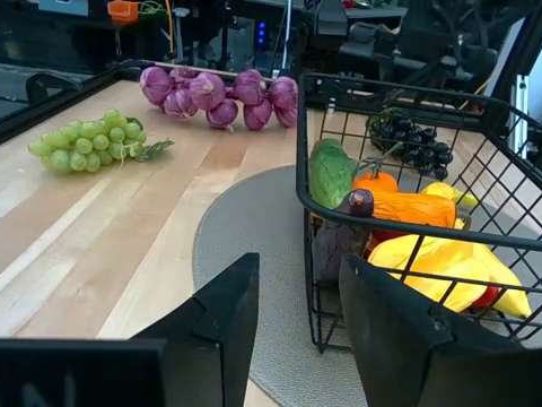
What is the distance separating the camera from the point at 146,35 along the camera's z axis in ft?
6.668

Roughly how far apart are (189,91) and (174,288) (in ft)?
1.056

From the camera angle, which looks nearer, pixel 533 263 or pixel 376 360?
pixel 376 360

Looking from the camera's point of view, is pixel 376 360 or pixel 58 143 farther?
pixel 58 143

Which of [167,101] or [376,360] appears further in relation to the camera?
[167,101]

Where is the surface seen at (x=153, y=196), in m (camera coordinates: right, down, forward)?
(-0.129, -0.008, 0.400)

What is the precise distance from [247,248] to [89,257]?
0.449ft

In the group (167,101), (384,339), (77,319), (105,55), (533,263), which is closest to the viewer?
(384,339)

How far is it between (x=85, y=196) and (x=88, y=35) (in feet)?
7.010

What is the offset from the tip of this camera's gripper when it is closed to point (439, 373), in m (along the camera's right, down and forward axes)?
(0.016, 0.006, -0.055)

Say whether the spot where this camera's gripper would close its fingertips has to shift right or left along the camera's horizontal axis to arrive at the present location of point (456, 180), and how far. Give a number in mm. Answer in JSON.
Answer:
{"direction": "right", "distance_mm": 226}

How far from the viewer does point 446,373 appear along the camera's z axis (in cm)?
5.3

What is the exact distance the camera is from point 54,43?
2.555 metres

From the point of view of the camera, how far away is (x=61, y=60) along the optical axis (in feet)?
8.564

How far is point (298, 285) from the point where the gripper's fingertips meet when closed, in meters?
0.208

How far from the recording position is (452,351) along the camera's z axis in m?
0.055

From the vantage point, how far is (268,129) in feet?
1.958

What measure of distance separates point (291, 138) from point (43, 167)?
34.0cm

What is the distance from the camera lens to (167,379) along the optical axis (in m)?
0.036

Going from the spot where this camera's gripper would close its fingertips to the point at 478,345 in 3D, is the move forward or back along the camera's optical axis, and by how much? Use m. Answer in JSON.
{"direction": "back", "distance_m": 0.053}

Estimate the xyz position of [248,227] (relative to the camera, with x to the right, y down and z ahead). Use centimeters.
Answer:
(-2.2, 2.5, 37.0)

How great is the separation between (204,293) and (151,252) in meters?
0.263

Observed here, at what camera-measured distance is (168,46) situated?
2148 mm

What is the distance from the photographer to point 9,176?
40.4 centimetres

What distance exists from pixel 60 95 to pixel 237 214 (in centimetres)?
39.7

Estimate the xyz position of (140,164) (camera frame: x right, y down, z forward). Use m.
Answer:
(-0.164, -0.049, 0.460)

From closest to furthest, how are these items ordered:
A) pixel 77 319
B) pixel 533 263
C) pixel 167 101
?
1. pixel 77 319
2. pixel 533 263
3. pixel 167 101
